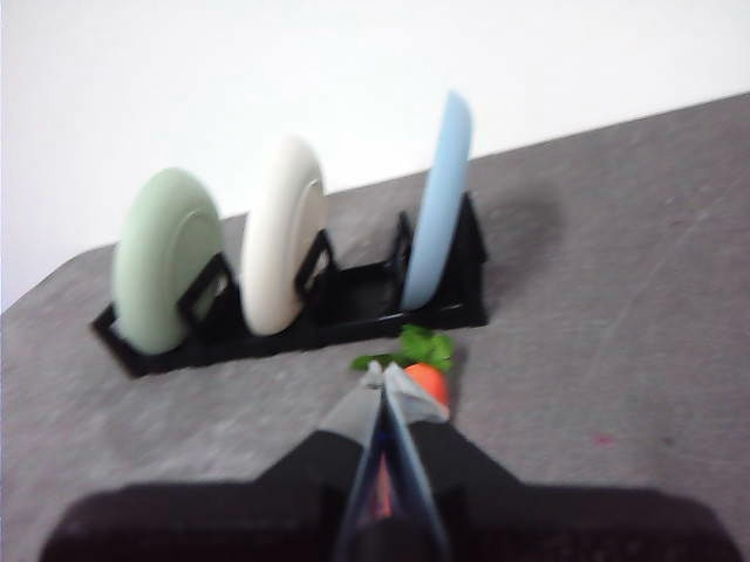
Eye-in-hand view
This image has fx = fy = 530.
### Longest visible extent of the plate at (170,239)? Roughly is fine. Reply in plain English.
The maximum extent of the plate at (170,239) is roughly 7 inches.

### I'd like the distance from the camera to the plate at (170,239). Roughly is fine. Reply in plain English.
The range from the camera to the plate at (170,239) is 19 inches.

